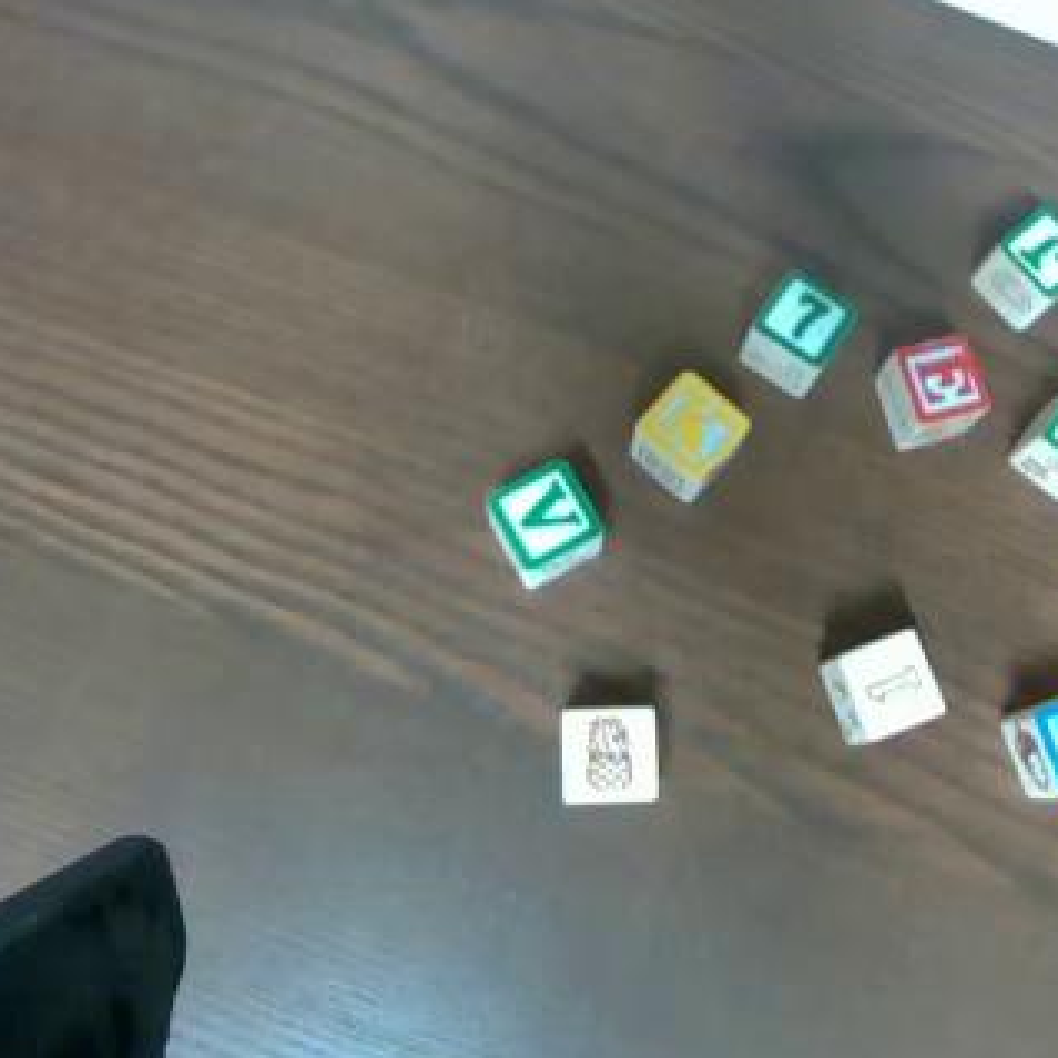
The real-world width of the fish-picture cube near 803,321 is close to three centimetres.
